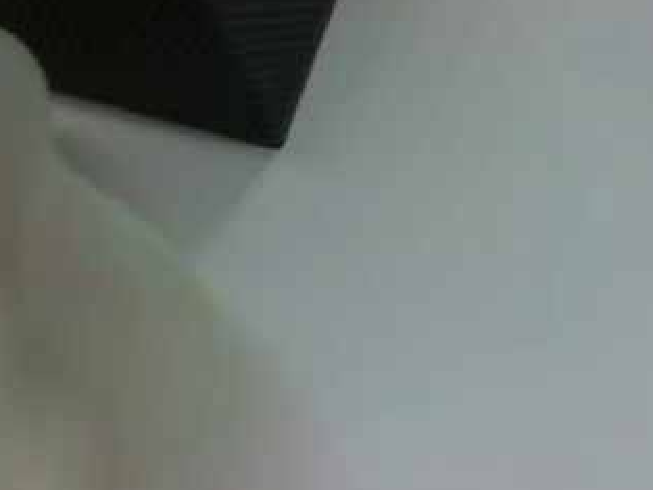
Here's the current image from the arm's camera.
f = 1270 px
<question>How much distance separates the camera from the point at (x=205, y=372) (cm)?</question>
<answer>25.9</answer>
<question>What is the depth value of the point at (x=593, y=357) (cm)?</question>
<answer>26.4</answer>
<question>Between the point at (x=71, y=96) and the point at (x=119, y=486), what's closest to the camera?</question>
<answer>point at (x=119, y=486)</answer>
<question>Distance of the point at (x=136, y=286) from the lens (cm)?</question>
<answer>24.1</answer>
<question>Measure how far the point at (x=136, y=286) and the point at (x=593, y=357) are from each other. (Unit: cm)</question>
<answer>9.5</answer>
